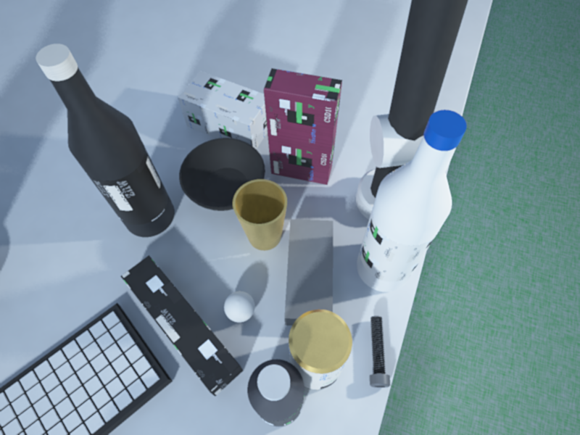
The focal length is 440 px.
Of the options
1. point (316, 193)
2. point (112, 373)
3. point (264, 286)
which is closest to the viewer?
point (112, 373)

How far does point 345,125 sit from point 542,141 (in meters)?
1.521

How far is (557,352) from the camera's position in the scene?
146.2 centimetres

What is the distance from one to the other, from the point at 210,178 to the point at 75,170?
22.2 cm

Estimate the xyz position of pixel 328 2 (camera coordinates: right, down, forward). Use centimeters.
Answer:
(7.8, -44.2, 90.2)

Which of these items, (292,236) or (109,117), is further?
(292,236)

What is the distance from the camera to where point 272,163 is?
0.671 m

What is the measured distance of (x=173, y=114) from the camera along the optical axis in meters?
0.762

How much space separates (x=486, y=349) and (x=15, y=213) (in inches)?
55.65

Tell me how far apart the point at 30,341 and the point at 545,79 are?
228.9 centimetres

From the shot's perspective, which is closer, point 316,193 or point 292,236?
point 292,236

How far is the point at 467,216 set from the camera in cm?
171.5

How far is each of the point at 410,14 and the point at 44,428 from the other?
1.966ft

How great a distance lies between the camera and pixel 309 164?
651 mm

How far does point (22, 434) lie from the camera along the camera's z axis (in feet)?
1.665

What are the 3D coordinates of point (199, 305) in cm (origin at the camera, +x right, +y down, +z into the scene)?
(-12.3, 12.0, 59.6)

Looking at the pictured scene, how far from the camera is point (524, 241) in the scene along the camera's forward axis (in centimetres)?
166.0

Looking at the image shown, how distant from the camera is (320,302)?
0.561 m

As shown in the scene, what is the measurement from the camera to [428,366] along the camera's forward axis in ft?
4.746

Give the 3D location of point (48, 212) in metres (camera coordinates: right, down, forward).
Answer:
(-0.369, -0.007, 0.670)

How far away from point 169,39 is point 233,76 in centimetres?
16.7

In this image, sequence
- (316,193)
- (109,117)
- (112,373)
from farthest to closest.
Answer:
(316,193) → (112,373) → (109,117)

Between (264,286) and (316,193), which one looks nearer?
(264,286)
